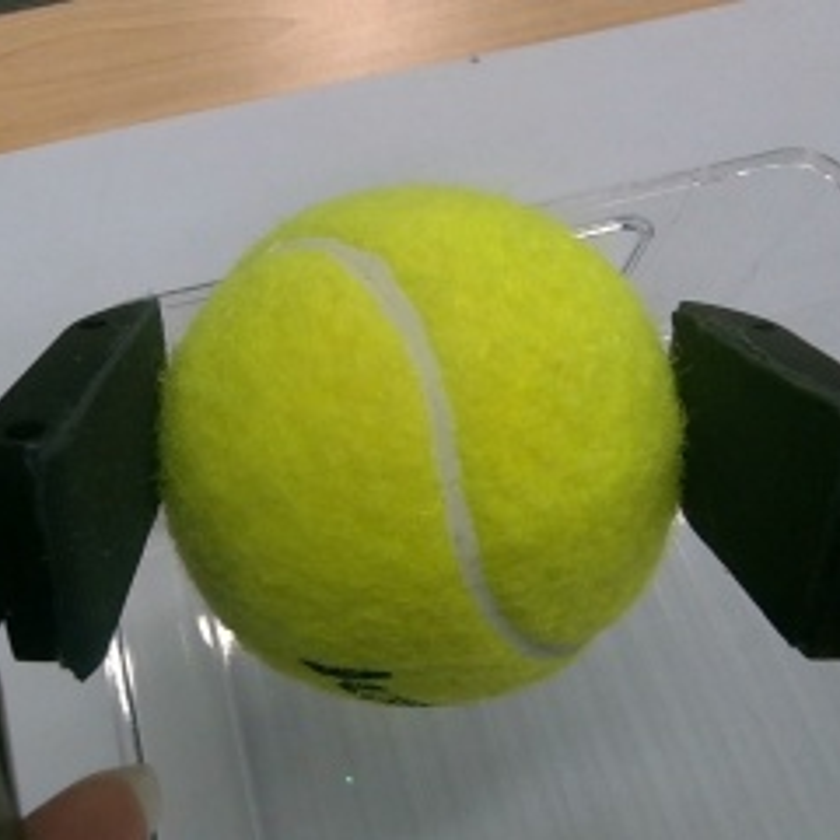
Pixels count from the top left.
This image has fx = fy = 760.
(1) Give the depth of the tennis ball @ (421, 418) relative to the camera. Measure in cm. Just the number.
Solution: 6.4
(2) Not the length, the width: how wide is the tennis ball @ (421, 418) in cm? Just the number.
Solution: 5.4
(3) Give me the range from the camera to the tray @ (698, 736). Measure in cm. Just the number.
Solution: 17.7
